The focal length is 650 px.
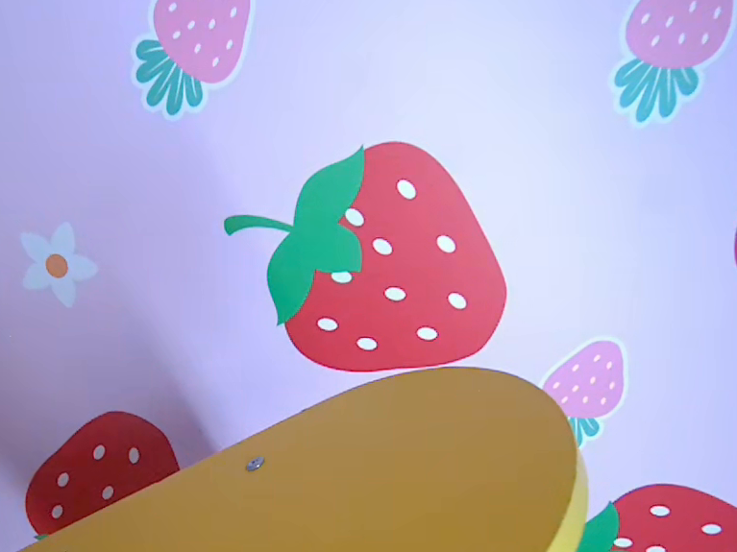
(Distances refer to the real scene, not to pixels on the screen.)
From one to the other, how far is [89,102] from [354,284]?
0.236 meters

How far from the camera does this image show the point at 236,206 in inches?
19.75

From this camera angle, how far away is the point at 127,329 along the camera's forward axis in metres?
0.514

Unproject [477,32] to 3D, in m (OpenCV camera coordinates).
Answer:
(0.063, -0.145, 0.496)

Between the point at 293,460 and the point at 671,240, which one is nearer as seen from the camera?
the point at 293,460

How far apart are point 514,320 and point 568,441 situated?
31.5 centimetres

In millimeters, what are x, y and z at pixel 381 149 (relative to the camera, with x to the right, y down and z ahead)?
(3, -81, 506)

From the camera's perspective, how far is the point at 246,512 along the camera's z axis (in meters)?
0.291

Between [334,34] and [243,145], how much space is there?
0.297ft

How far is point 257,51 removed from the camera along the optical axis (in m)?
0.474

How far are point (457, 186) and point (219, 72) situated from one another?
0.190 meters

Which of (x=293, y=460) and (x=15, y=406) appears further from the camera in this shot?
(x=15, y=406)

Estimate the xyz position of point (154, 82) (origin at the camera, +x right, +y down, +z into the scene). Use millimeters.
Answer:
(-156, -127, 468)

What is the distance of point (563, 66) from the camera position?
51.1 centimetres

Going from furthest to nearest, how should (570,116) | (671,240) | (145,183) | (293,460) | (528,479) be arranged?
(671,240), (570,116), (145,183), (293,460), (528,479)

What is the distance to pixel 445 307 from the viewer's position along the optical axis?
547 millimetres

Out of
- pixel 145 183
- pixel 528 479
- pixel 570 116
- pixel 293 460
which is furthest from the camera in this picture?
pixel 570 116

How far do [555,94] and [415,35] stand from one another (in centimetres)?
10.5

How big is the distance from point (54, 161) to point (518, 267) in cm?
36.2

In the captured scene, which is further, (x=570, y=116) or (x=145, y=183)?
(x=570, y=116)

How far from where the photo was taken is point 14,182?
1.537 ft

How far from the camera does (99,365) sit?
1.700 feet

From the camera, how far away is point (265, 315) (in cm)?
52.8
